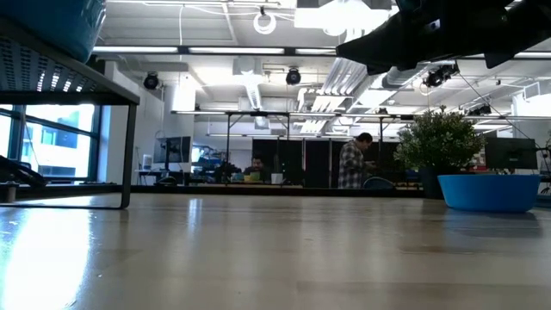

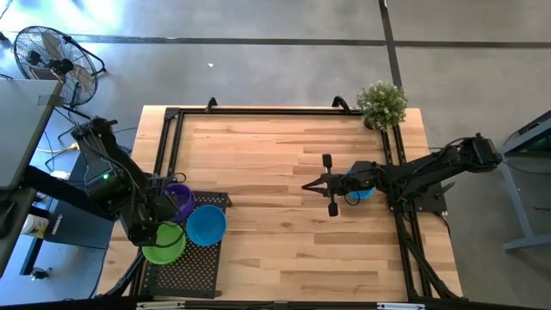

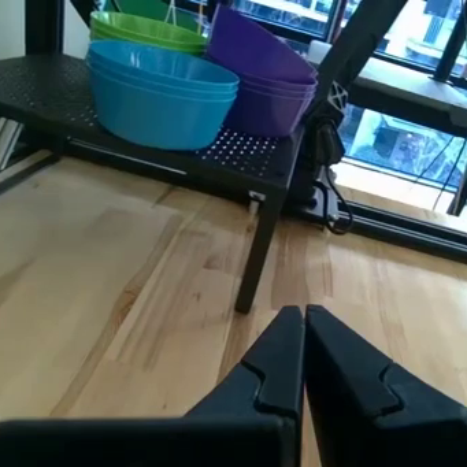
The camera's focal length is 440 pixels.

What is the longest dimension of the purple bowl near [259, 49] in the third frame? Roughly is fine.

4 inches.

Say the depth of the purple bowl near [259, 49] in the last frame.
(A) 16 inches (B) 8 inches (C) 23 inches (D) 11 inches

A

